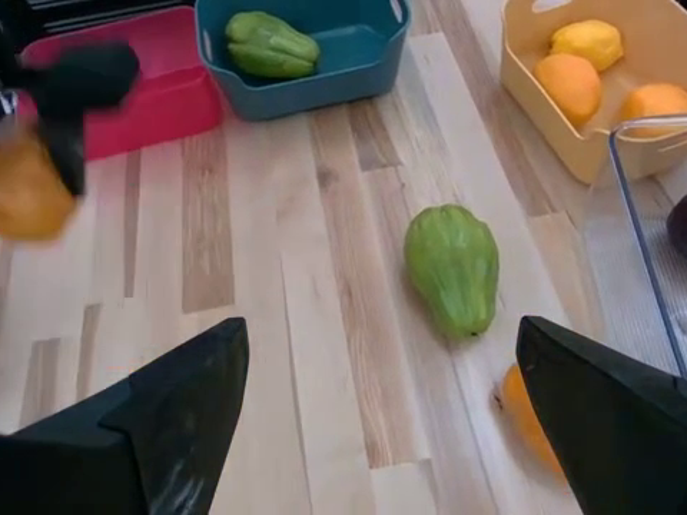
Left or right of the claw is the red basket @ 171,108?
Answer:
Easy: left.
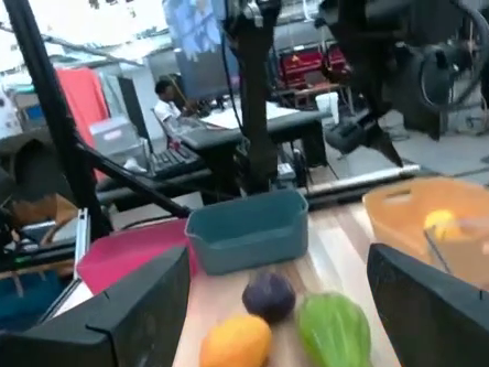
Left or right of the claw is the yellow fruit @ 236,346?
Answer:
Easy: left.
